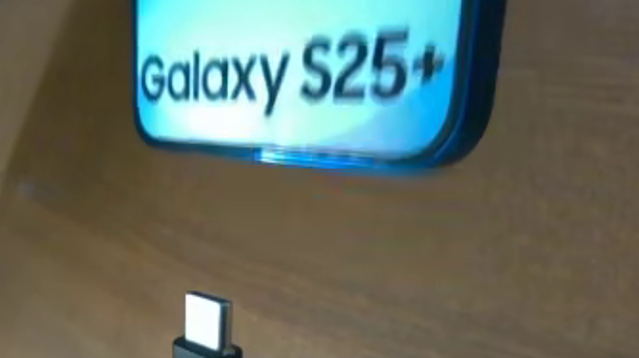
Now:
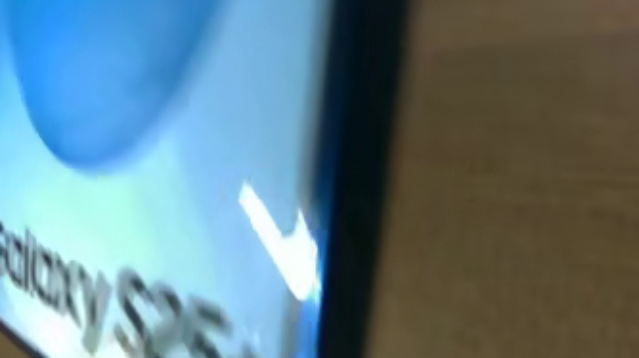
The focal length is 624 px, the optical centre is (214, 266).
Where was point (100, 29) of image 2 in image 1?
out of view
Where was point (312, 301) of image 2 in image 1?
moved
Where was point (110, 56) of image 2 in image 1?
out of view
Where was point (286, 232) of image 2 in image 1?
moved
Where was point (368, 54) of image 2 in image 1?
on the gripper
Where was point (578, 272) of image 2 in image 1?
out of view
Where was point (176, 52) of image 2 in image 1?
out of view
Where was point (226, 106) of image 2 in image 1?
out of view
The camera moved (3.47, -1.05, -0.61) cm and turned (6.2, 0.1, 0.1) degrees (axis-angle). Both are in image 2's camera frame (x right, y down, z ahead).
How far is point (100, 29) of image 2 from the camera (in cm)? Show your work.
In image 1: out of view, so can't triangulate
Depth by eye ≈ 6.9 cm
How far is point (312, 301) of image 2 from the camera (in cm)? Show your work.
In image 1: it moved, so can't triangulate
Depth by eye ≈ 4.7 cm
